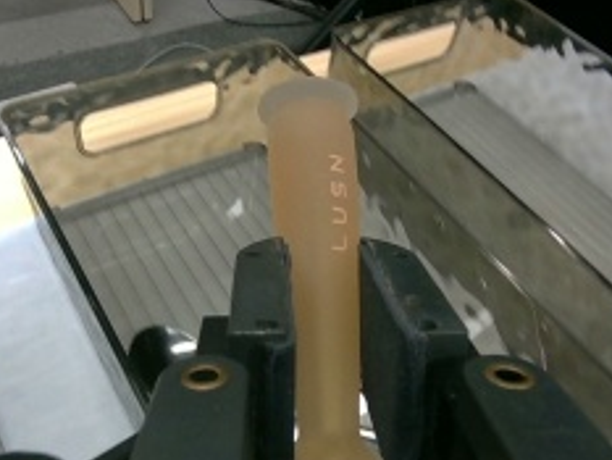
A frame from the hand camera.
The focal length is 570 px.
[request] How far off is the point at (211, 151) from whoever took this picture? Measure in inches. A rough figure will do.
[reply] 14 inches
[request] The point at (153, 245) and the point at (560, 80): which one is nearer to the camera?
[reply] the point at (153, 245)
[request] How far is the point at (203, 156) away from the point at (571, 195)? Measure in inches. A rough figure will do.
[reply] 10 inches
